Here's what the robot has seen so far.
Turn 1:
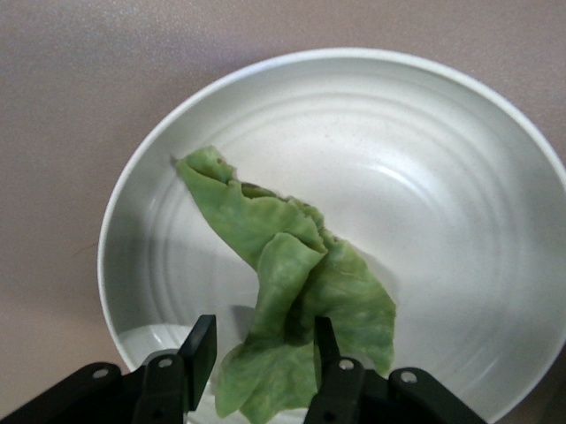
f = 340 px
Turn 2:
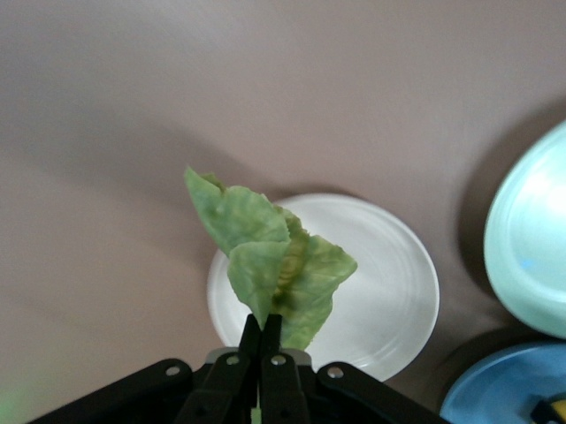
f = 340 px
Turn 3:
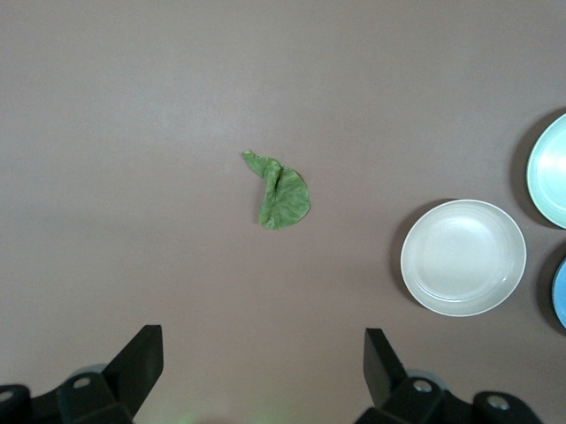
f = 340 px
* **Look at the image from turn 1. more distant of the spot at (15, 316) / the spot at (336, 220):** the spot at (15, 316)
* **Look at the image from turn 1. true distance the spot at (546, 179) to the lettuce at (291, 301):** 4.2 inches
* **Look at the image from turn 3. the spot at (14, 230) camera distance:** 25.3 inches
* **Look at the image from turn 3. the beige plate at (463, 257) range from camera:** 22.5 inches
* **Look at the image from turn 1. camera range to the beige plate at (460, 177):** 5.4 inches
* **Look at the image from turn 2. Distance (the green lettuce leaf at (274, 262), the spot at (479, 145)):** 8.4 inches
